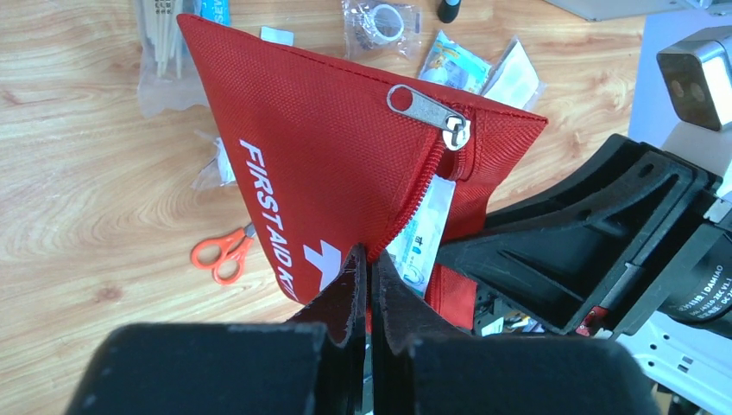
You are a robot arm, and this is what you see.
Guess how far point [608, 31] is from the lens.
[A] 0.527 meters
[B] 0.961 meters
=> A
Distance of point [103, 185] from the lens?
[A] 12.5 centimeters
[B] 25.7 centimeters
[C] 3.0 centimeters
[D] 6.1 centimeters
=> B
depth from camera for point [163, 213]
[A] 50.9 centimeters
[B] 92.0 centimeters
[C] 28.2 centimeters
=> C
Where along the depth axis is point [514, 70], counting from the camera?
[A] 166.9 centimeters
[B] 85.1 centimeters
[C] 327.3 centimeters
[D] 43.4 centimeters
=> D
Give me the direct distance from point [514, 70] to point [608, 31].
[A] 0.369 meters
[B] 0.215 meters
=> B
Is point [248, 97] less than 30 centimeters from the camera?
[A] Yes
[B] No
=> A
